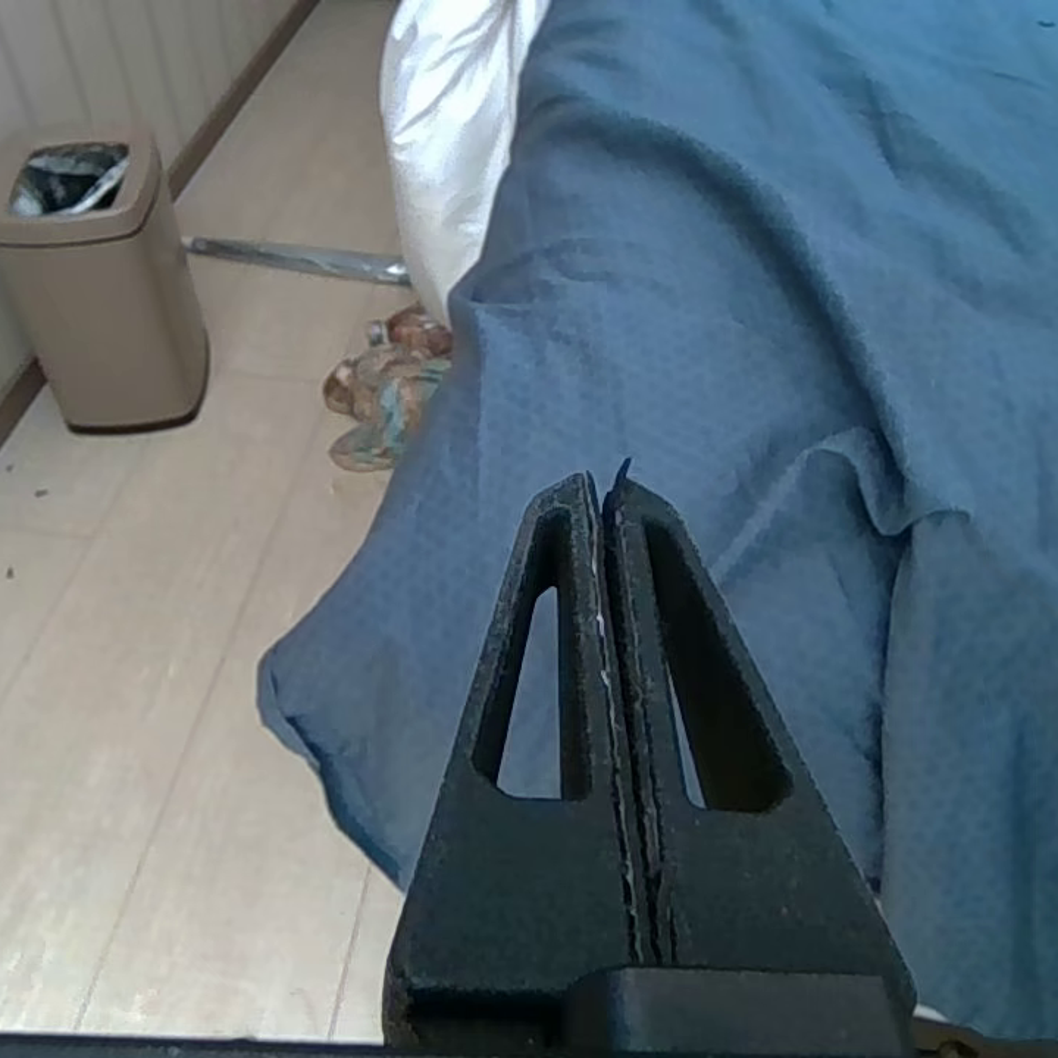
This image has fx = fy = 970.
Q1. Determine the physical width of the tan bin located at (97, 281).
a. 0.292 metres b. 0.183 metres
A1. b

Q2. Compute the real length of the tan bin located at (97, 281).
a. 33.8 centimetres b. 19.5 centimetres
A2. a

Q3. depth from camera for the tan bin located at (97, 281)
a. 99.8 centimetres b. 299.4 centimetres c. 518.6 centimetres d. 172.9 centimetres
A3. a

